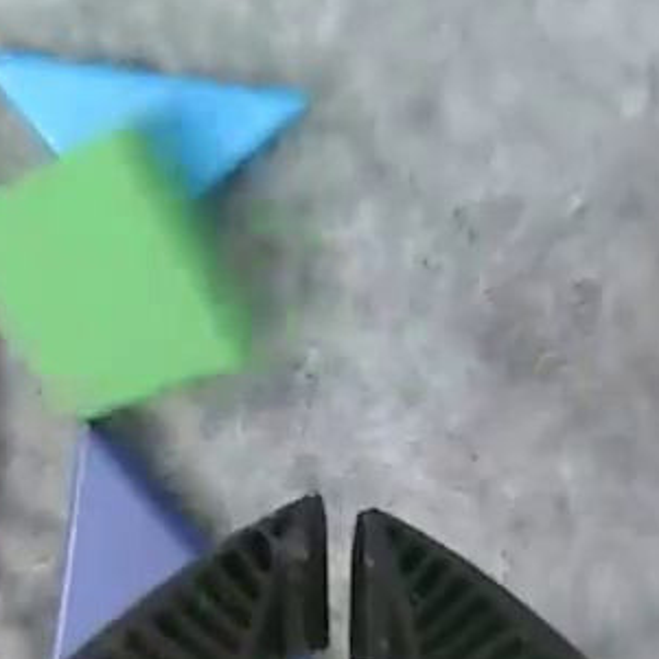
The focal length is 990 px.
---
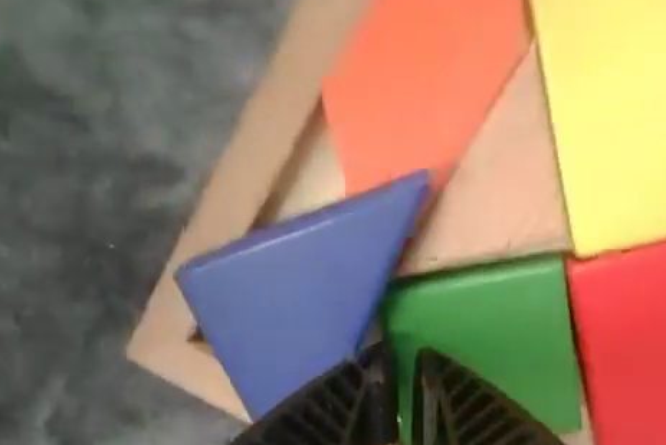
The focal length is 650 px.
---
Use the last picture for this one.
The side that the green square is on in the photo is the right.
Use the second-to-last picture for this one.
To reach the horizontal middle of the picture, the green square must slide right.
